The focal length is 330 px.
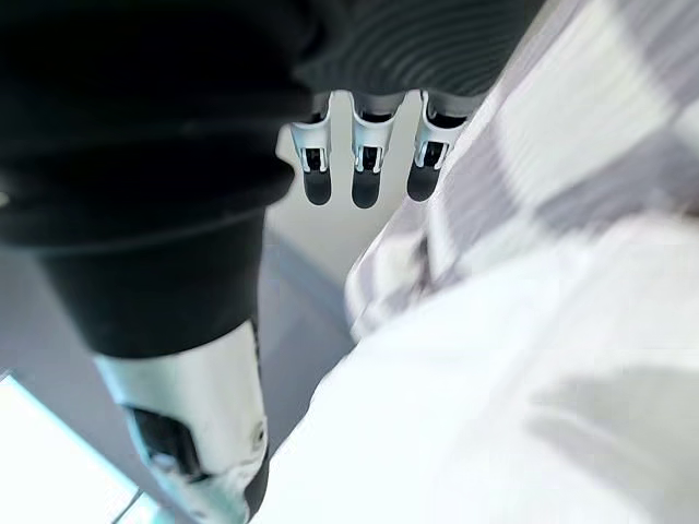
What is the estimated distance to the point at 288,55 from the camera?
0.051m

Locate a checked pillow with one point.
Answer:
(568, 164)

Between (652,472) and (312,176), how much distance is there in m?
0.181

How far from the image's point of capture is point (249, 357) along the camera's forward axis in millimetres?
73

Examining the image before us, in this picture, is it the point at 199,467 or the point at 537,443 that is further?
the point at 537,443

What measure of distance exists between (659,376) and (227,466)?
6.05 inches

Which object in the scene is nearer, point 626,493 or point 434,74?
point 434,74

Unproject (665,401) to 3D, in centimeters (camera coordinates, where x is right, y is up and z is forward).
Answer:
(11.7, -4.6, 11.7)

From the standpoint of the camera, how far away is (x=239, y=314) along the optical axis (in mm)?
65

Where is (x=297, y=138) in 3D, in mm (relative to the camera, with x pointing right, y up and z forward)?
(-20, 64, 153)

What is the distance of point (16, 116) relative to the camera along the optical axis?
0.039 meters

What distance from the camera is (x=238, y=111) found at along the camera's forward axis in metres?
0.049

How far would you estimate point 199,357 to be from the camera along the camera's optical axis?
2.51 inches

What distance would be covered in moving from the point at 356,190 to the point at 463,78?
114 millimetres

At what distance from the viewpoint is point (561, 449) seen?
5.08 inches

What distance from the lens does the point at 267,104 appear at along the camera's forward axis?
0.170 ft

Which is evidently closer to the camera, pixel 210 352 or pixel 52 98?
pixel 52 98

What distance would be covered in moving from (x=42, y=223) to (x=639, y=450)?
175 mm
